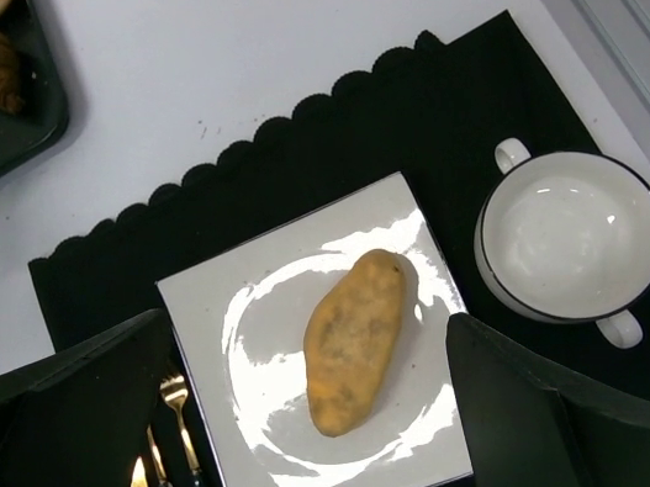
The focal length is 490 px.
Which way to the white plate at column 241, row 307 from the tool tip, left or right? Left
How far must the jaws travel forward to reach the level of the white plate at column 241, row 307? Approximately 133 mm
